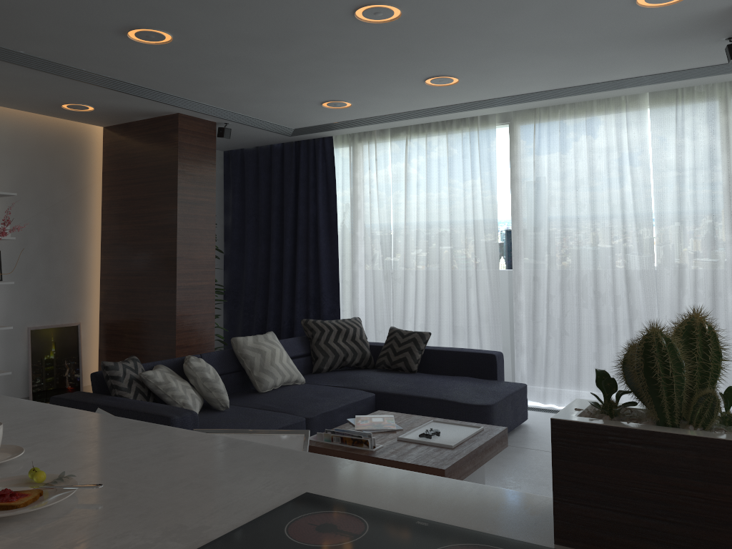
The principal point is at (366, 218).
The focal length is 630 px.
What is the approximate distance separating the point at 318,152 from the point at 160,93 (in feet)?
6.98

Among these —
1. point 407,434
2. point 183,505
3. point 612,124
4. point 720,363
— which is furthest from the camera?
point 612,124

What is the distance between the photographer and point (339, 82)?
4.65m

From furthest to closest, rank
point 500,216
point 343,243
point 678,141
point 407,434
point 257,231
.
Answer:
point 257,231
point 343,243
point 500,216
point 678,141
point 407,434

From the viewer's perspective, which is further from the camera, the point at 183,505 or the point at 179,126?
the point at 179,126

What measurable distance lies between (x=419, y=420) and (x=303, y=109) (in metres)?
2.93

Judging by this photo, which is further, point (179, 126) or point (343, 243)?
point (343, 243)

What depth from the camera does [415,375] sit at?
5.00 meters

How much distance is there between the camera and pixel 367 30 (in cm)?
361

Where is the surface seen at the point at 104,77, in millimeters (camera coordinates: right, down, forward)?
(-1849, -995, 4469)

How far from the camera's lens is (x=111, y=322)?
5.84 m

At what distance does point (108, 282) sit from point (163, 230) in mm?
876

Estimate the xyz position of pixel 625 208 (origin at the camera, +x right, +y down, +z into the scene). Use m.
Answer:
(2.09, -0.08, 5.07)

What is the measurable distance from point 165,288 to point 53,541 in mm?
4581

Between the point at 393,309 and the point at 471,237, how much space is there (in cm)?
107

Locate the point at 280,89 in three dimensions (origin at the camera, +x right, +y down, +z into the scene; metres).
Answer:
(-0.65, -0.98, 4.82)

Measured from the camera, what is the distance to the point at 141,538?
42.5 inches

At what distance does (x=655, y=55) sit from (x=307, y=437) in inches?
136

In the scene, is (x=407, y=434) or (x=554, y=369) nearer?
(x=407, y=434)

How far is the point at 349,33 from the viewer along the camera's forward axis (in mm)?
3652

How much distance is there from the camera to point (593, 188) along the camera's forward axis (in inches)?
204

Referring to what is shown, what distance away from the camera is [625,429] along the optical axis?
1.00 m

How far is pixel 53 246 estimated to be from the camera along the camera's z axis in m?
5.71
